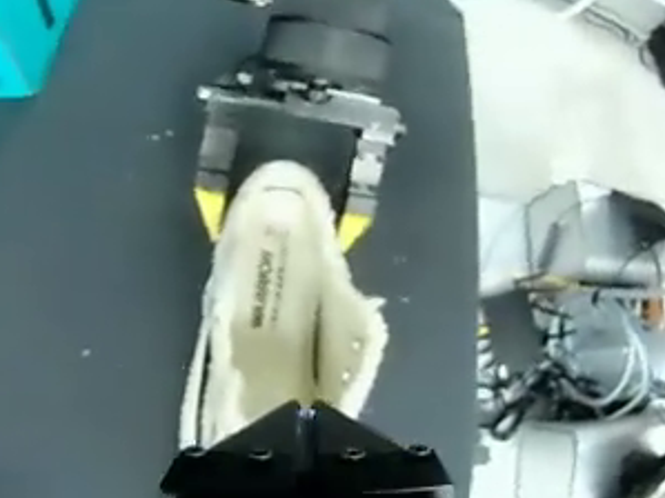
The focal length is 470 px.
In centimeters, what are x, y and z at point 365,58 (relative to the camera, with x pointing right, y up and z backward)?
(1.9, 10.5, -24.5)

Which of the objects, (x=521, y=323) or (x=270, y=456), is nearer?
(x=270, y=456)

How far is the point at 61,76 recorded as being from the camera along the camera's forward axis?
1.067 ft

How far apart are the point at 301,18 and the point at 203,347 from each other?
213 millimetres

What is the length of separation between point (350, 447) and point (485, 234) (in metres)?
1.129

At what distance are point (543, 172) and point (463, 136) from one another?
1.122 m

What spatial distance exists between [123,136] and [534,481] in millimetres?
1015

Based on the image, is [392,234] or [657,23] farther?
[657,23]

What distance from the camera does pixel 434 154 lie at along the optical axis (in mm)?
399

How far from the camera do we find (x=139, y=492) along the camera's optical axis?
0.904 feet

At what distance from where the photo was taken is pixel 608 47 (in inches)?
66.34

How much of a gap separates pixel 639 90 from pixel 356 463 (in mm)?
2236

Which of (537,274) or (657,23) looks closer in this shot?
(537,274)

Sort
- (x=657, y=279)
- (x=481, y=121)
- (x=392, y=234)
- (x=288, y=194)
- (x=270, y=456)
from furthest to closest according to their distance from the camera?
(x=481, y=121), (x=657, y=279), (x=392, y=234), (x=288, y=194), (x=270, y=456)

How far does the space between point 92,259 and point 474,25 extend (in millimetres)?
1545

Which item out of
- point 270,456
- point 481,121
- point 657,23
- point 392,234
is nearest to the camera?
point 270,456

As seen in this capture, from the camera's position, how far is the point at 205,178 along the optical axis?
0.296m

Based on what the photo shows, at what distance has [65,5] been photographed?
0.327m

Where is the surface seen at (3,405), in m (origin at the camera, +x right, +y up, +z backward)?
(-0.232, -0.114, -0.262)

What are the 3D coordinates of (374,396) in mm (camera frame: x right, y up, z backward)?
(32, -109, -336)

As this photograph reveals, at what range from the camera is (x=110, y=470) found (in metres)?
0.274

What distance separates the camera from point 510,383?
103.6 centimetres

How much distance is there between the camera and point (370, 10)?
0.262 meters
